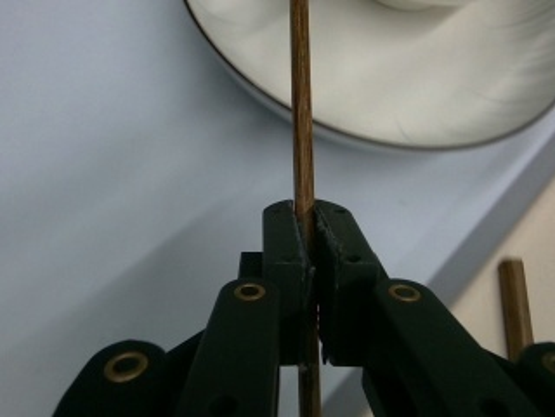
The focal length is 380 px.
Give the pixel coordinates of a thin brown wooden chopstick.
(302, 105)
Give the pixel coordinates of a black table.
black table not visible
